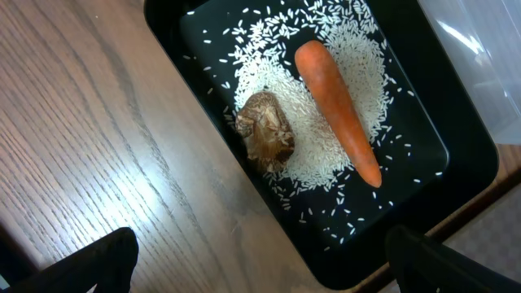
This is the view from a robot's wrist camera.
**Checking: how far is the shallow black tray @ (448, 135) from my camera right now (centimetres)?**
~24.9 centimetres

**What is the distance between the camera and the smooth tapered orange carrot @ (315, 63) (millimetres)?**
~209 millimetres

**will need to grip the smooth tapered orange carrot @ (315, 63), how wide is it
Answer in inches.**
~1.0 inches

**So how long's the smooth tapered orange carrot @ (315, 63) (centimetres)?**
~13.5 centimetres

